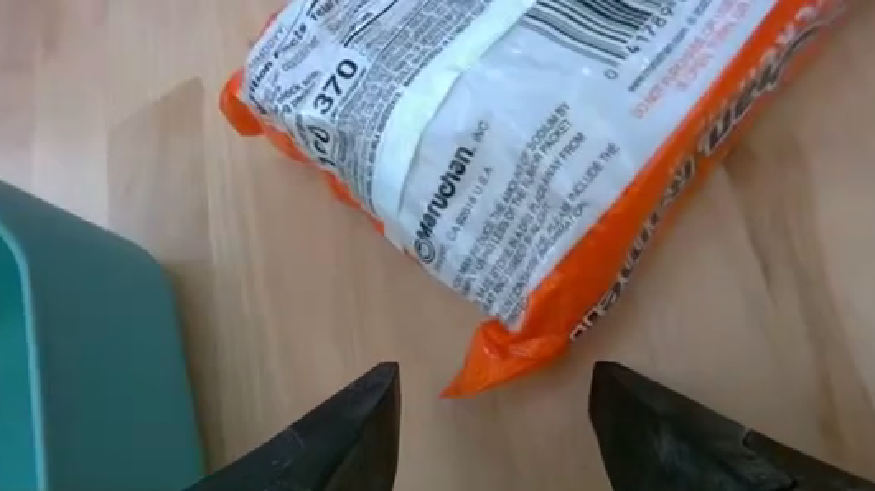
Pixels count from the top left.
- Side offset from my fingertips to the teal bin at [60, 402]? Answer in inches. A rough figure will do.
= left by 3
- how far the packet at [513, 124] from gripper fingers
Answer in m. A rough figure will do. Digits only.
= 0.05
